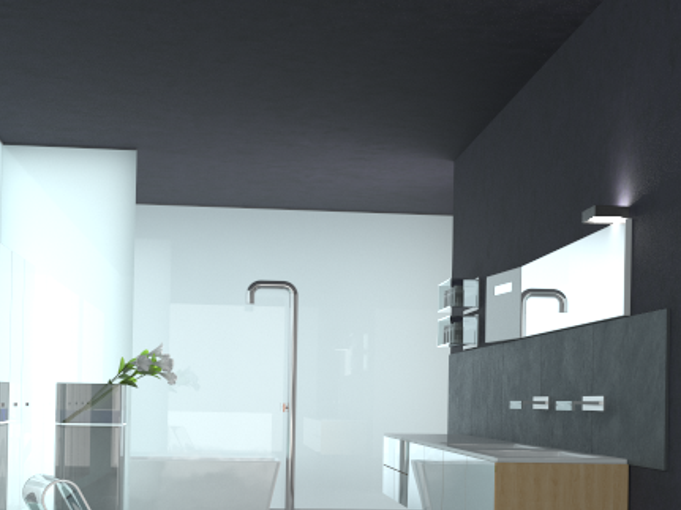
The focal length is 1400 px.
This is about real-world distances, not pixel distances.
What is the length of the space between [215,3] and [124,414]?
17.9 ft

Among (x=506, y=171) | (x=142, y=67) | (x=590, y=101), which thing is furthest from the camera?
(x=506, y=171)

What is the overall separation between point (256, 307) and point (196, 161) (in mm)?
3517

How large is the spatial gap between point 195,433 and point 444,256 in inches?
152

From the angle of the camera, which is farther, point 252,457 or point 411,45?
point 252,457

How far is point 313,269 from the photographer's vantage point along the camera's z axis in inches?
699

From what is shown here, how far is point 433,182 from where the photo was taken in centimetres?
1542

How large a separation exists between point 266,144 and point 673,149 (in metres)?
6.95

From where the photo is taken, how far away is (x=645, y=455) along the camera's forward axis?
7.10m

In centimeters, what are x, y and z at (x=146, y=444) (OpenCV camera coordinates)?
(-241, 235, 1737)

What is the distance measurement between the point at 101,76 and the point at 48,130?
7.79ft

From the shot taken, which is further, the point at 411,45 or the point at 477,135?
the point at 477,135

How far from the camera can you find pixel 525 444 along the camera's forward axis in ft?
32.6

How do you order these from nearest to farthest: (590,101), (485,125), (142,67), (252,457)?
1. (590,101)
2. (142,67)
3. (485,125)
4. (252,457)

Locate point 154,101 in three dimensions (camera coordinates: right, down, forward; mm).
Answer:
(-1513, -1236, 11705)

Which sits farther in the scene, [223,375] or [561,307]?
[223,375]

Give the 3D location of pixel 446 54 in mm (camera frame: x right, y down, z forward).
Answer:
(738, -1381, 9853)

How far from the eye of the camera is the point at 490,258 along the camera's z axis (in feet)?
38.9

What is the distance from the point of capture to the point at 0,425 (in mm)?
11324

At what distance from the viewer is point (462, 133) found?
1263 centimetres

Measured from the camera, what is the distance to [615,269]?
7.77 metres

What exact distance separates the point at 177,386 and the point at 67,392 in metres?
4.70

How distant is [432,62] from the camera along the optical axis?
10091 mm
